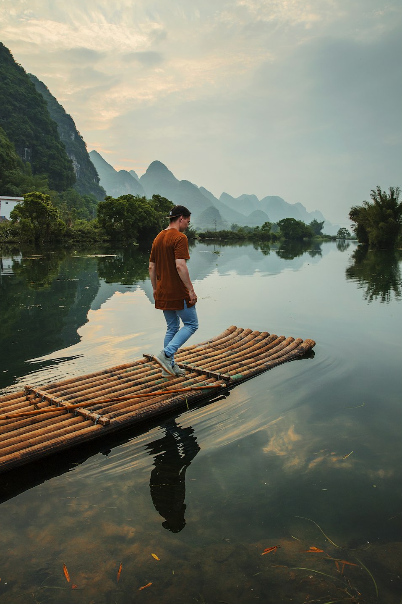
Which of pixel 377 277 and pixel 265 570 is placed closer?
pixel 265 570

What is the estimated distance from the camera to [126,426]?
4424 millimetres

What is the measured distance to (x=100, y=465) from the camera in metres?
3.79

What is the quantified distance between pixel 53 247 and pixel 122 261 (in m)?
14.7

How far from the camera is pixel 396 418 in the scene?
484cm

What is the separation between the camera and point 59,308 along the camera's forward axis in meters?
11.0

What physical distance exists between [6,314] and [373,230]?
48424 millimetres

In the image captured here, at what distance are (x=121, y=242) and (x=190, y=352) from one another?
45.9 meters

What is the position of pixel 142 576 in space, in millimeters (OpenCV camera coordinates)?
(-374, 1736, 2547)

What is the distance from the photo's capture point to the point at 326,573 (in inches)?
102

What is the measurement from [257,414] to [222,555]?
7.45 ft

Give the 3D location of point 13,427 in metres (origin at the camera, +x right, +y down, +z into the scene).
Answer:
(-1.80, 1.21, 3.87)

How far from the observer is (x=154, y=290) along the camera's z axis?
5.37 meters

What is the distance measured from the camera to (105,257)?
29081 mm

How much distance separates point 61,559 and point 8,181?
88.2 m

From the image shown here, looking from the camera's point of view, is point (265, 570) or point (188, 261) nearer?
point (265, 570)

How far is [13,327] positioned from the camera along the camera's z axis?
8.89m

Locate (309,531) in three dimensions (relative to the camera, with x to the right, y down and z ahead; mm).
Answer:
(800, 1697, 2966)

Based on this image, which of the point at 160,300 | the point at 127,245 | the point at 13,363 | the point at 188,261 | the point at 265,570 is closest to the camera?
the point at 265,570

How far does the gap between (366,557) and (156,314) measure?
7.98 metres

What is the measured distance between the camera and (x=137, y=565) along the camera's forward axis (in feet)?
8.61

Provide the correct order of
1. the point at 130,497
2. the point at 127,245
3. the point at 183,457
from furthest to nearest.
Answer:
the point at 127,245
the point at 183,457
the point at 130,497

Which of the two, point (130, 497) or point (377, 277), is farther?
point (377, 277)
